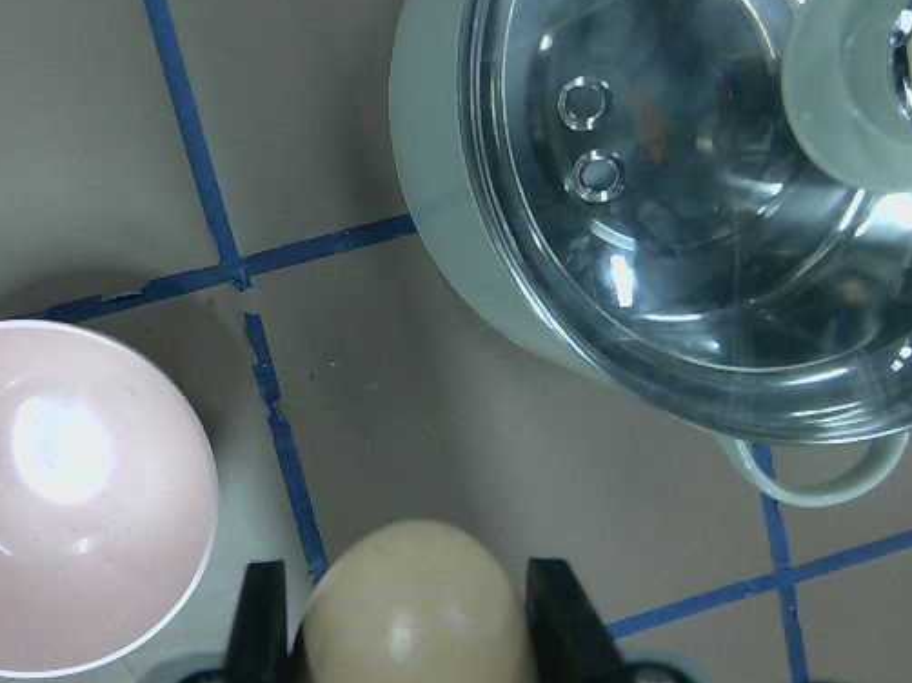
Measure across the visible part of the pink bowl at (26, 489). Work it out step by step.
Real size ≈ 14.5 cm
Edge pixels: (24, 322), (24, 676)
Size in pixels = 676 - 322 = 354 px
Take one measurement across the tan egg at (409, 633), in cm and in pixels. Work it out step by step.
Real size ≈ 3.9 cm
Edge pixels: (300, 633), (525, 633)
Size in pixels = 525 - 300 = 225 px
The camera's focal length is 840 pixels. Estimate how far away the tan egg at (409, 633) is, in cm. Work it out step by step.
Depth = focal length · real size / size in pixels = 840 · 3.9 / 225 = 14.6 cm
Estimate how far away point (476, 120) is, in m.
0.270
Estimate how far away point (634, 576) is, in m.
0.442
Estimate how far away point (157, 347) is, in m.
0.397
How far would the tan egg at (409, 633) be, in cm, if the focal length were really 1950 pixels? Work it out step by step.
Depth = focal length · real size / size in pixels = 1950 · 3.9 / 225 = 33.8 cm
